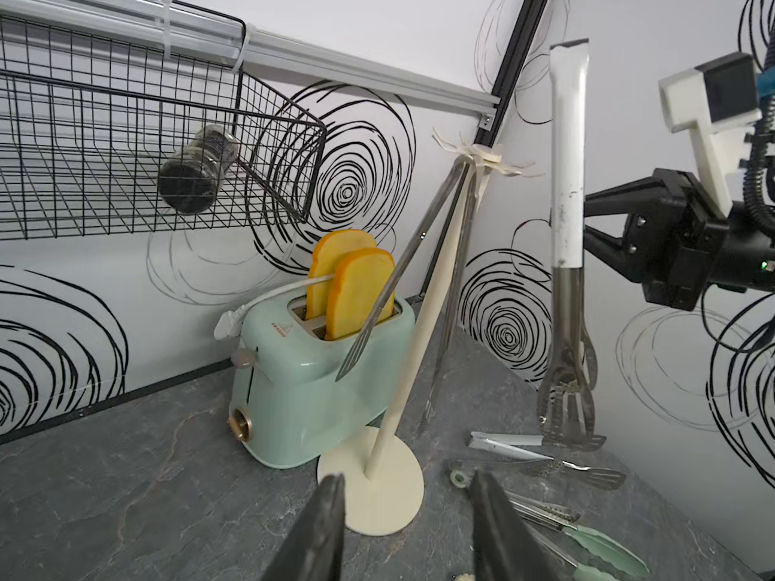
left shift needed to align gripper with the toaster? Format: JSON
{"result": true}
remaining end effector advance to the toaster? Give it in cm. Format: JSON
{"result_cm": 25.7}
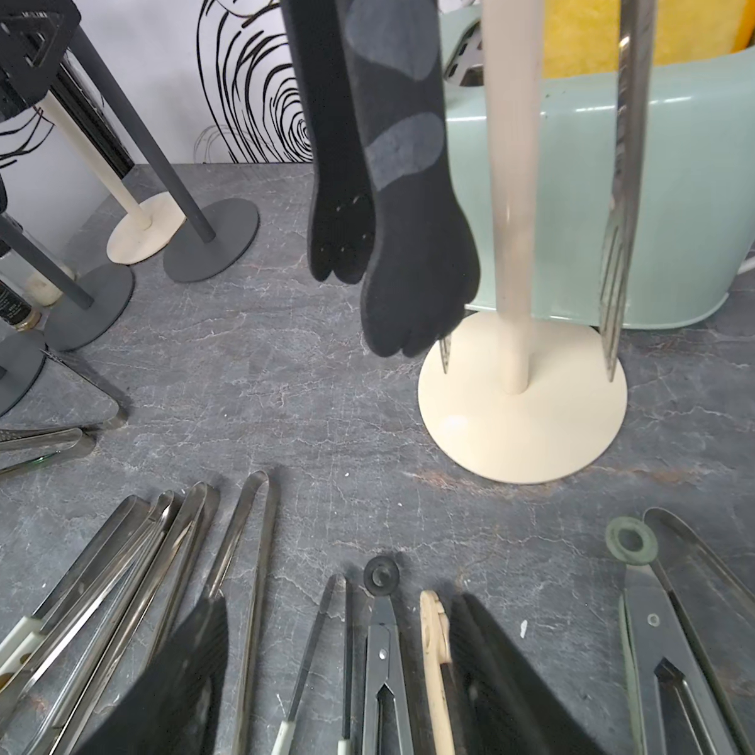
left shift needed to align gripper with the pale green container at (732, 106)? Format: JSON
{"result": false}
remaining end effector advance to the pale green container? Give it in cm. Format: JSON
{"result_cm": 14.9}
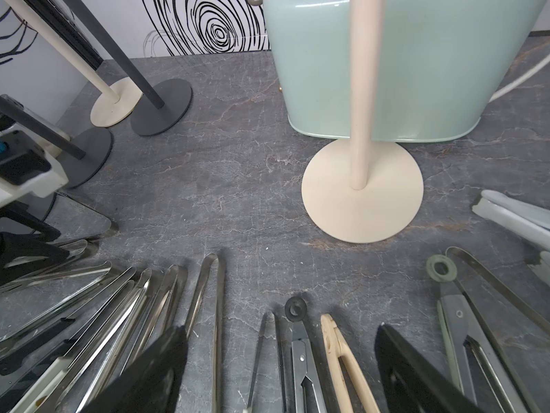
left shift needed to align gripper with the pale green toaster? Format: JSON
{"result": false}
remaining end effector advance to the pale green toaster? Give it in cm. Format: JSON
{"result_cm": 15.1}
